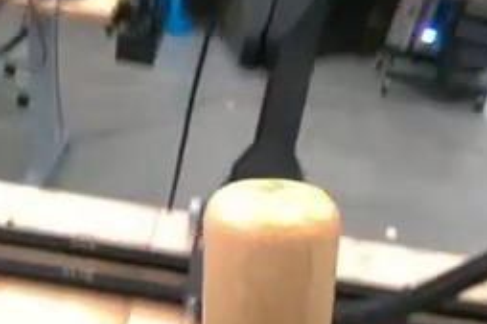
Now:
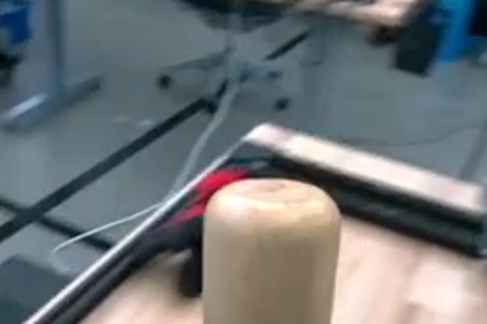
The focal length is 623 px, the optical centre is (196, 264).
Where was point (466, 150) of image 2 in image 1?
[210, 124]
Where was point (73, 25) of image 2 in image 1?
out of view
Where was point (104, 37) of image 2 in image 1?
out of view
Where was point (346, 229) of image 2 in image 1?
[44, 300]
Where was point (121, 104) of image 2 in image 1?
out of view
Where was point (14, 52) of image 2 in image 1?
out of view
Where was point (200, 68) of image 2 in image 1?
out of view
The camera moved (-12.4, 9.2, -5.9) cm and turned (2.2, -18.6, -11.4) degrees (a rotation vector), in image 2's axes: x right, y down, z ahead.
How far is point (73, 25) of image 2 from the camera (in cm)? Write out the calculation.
Same point in image 1: out of view, so can't triangulate
Depth: about 394.2 cm
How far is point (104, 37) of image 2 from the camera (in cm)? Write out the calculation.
Same point in image 1: out of view, so can't triangulate
Depth: about 384.8 cm
